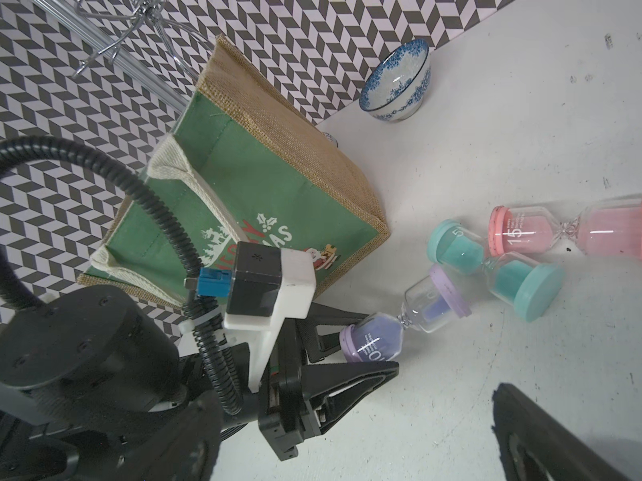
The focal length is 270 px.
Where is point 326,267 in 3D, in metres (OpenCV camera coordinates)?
(0.010, 0.036, 0.364)

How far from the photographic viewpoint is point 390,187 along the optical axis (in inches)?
15.01

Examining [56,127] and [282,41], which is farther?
[56,127]

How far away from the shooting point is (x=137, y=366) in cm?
15.8

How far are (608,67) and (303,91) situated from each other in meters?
0.530

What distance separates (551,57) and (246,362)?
17.12 inches

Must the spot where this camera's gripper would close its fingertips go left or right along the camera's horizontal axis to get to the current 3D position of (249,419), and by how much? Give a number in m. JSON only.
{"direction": "left", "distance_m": 0.054}

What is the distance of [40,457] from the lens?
0.164 m

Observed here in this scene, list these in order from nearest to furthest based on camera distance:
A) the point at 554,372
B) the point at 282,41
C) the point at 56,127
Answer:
the point at 554,372, the point at 282,41, the point at 56,127

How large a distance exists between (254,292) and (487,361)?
0.630 ft

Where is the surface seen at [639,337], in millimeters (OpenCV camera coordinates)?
(205, 58, 153)

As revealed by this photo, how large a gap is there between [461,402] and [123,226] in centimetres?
32.0

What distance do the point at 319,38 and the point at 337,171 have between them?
352mm

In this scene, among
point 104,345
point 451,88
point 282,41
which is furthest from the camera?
point 282,41

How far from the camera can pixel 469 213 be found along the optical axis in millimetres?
276

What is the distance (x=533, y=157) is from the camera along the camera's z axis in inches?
10.06

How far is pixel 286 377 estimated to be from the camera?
182 mm

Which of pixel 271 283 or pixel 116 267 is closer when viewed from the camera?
pixel 271 283

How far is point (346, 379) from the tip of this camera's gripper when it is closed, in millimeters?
109

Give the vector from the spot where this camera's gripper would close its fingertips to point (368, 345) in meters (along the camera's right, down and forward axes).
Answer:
(0.033, 0.027, 0.123)

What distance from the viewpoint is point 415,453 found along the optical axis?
0.211 metres

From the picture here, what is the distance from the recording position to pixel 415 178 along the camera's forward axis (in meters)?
0.357

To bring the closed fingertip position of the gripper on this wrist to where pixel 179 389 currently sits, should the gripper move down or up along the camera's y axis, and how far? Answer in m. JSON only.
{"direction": "down", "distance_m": 0.043}

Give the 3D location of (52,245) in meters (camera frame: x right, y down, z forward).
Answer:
(-0.548, 0.012, 0.591)

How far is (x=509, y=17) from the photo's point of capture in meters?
0.376

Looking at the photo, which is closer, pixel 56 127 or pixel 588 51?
pixel 588 51

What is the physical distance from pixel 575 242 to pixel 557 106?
0.493 ft
